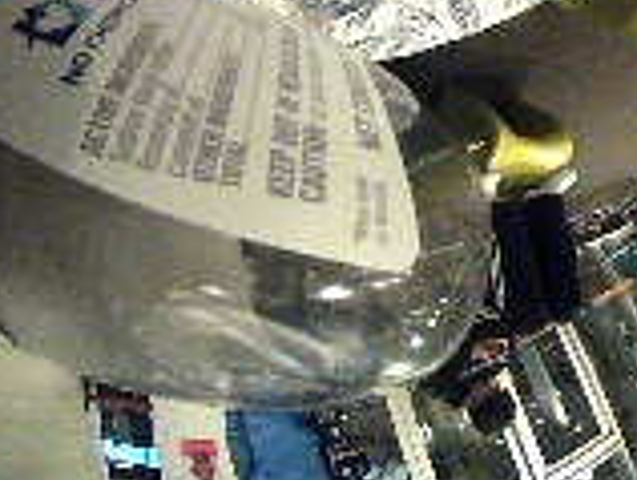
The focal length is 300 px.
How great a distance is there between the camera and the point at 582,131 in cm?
145.4

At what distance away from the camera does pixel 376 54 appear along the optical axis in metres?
0.265

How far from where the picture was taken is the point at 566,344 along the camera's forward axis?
2.628 m

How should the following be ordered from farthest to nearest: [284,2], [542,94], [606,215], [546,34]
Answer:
[606,215], [542,94], [546,34], [284,2]

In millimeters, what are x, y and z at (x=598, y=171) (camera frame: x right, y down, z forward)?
(2520, -475, 1948)

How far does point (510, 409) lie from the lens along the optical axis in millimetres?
1313

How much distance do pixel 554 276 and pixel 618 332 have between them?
116.86 inches

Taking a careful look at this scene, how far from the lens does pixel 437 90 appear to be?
3.863ft

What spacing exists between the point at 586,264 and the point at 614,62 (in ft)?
8.317

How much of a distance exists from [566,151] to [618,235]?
2.685 meters

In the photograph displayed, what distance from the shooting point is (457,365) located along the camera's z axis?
4.634 ft

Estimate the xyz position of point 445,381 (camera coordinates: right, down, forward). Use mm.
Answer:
(595, 760, 1459)

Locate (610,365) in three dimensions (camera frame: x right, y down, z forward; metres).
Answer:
(3.168, 1.790, 2.476)

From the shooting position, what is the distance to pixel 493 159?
0.981 m

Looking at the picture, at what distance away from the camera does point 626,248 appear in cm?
231.5

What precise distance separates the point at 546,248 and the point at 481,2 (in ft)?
3.938

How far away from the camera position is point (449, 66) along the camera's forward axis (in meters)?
1.054

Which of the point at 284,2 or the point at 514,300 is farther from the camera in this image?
the point at 514,300

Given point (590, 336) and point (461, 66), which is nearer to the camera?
point (461, 66)

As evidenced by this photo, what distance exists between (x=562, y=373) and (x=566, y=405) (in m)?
0.440

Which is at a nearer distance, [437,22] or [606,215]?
[437,22]

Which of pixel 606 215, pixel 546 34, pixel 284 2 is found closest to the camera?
pixel 284 2

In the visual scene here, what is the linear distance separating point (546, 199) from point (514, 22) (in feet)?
2.696
